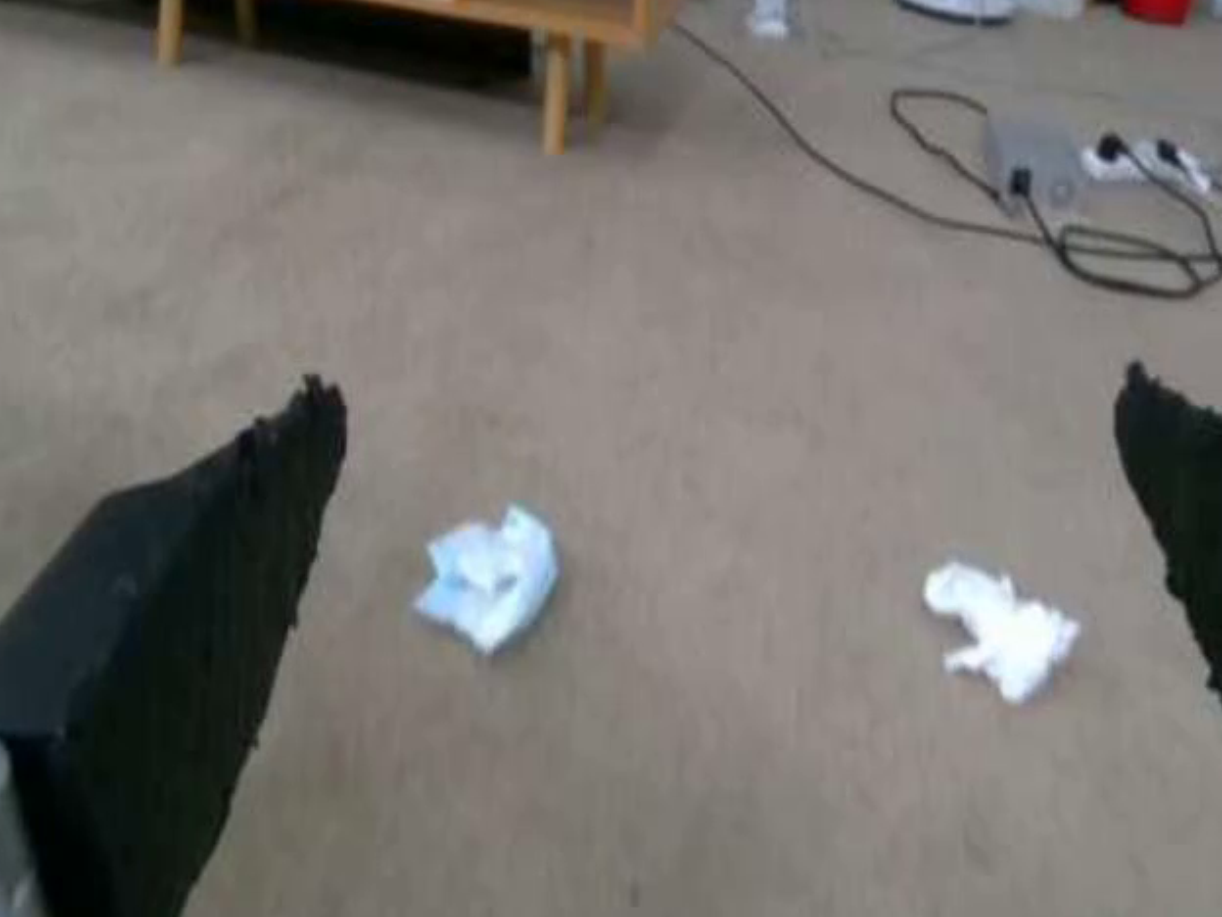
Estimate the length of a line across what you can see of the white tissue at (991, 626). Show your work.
Actual size ≈ 7.5 cm
Endpoints: (968, 671), (1013, 586)
Apparent size = sqrt((1013 - 968)^2 + (671 - 586)^2) = 96 px
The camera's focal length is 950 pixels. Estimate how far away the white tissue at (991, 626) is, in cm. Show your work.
Depth = focal length * actual size / apparent size = 950 * 7.5 / 96 = 74.2 cm
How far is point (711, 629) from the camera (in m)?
0.724
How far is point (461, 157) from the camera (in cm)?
140.5
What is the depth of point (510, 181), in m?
1.358
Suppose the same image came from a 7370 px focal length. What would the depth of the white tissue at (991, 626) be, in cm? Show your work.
Depth = focal length * actual size / apparent size = 7370 * 7.5 / 96 = 575.8 cm
